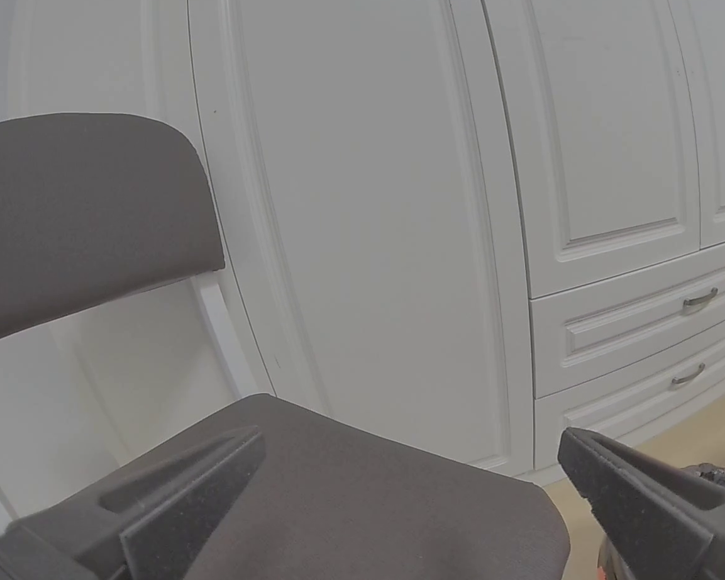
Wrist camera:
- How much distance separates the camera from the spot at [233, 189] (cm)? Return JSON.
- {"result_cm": 40.1}
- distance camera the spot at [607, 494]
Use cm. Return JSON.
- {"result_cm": 5.9}
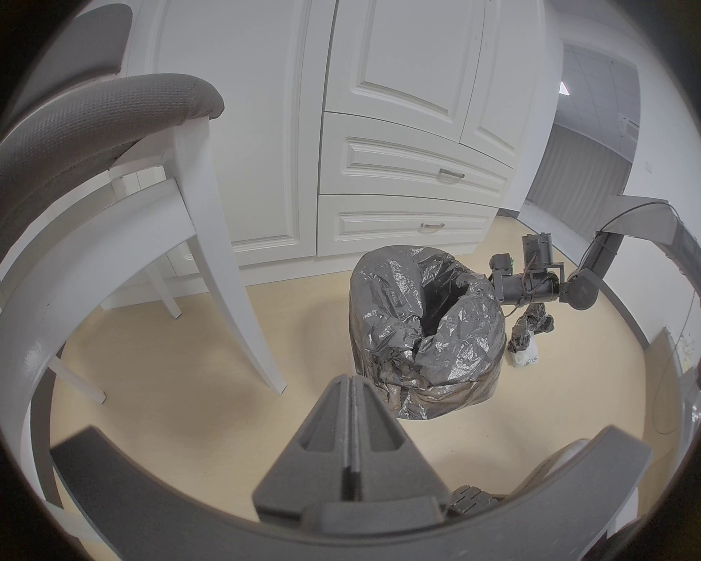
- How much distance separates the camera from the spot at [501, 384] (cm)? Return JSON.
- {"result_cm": 37.2}
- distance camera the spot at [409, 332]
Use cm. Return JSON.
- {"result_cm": 18.8}
